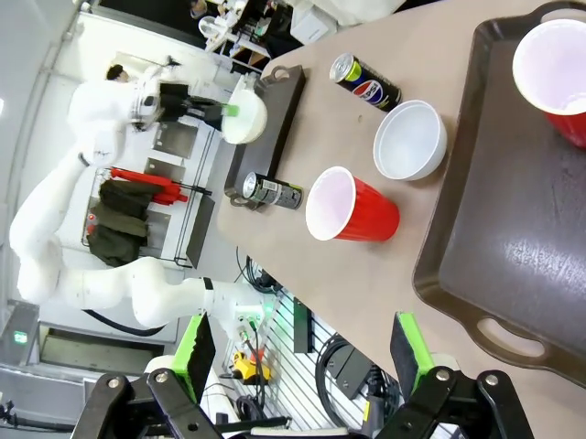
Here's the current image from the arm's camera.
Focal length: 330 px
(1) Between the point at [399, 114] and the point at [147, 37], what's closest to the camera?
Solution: point at [399, 114]
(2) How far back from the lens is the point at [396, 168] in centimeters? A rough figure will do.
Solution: 46
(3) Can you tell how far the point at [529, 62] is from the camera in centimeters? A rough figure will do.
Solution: 22
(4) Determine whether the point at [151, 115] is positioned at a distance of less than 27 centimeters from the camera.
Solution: no
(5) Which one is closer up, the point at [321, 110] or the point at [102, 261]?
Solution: point at [321, 110]
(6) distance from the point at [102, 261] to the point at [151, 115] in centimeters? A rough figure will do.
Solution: 403
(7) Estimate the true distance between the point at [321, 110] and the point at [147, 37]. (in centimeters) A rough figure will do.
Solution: 393
